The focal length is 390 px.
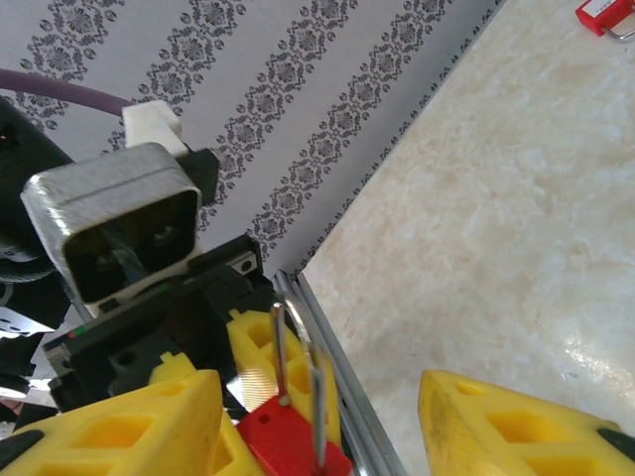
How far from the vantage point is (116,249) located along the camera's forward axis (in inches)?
4.72

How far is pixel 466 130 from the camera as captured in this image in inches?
21.12

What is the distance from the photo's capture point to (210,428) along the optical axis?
3.37 inches

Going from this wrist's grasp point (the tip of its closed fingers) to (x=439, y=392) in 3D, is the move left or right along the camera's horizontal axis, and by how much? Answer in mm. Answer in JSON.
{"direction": "right", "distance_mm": 24}

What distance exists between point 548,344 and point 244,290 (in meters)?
0.28

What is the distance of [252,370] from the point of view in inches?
5.75

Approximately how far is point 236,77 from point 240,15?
8.8 cm

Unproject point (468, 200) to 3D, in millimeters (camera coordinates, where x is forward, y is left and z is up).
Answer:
(473, -184, 50)

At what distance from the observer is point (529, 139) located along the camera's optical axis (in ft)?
1.45

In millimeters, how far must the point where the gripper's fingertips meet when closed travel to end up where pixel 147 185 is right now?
75

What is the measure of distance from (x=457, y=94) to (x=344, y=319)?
0.38 meters

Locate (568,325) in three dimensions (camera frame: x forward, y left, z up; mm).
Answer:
(323, -209, -70)

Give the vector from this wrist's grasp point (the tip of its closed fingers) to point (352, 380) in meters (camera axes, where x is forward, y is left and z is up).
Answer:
(0.394, -0.043, -0.138)

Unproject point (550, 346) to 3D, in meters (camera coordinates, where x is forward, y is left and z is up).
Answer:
(0.326, -0.196, -0.088)

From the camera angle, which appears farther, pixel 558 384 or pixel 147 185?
pixel 558 384

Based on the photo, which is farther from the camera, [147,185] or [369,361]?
[369,361]

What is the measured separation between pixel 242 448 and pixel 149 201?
83 millimetres

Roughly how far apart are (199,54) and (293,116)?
0.569ft

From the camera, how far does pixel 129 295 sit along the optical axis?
16.1 centimetres

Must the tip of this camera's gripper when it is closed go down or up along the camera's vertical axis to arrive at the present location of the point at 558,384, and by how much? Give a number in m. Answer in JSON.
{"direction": "down", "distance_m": 0.078}

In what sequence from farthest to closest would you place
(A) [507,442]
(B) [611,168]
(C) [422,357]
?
(C) [422,357] > (B) [611,168] > (A) [507,442]

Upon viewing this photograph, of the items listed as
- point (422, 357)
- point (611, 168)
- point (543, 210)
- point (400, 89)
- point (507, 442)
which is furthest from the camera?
point (400, 89)

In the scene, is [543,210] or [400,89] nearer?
[543,210]

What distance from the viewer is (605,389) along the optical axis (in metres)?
0.28

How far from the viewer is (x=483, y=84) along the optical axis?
0.55 meters

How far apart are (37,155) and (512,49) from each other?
1.930 feet

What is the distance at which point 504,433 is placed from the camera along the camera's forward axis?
7.2cm
